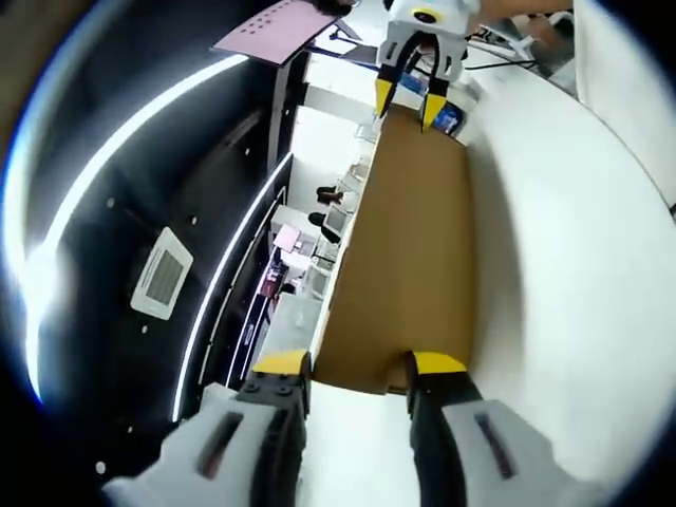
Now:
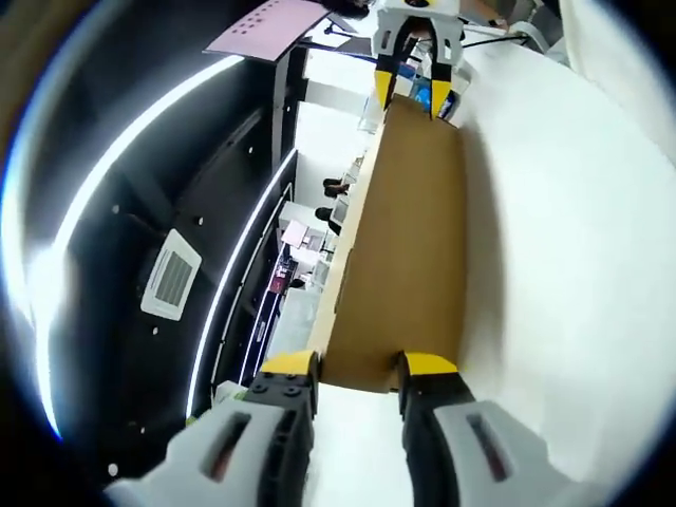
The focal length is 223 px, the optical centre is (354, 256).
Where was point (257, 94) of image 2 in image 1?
[257, 95]
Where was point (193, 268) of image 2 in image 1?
[184, 268]
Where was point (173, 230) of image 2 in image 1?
[167, 228]
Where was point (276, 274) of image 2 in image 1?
[266, 277]
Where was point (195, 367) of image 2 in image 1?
[183, 367]
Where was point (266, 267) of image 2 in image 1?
[257, 270]
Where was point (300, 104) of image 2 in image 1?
[299, 108]
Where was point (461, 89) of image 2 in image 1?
[468, 108]
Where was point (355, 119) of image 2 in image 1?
[353, 127]
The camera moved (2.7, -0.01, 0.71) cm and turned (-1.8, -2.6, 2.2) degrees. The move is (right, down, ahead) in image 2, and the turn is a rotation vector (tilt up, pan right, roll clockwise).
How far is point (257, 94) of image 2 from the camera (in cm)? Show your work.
Same point in image 1: (257, 95)
Lens distortion: too large to triangulate
Depth by eye ≈ 275.6 cm
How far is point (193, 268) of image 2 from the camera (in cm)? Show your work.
Same point in image 1: (184, 268)
Lens distortion: too large to triangulate
Depth by eye ≈ 239.8 cm
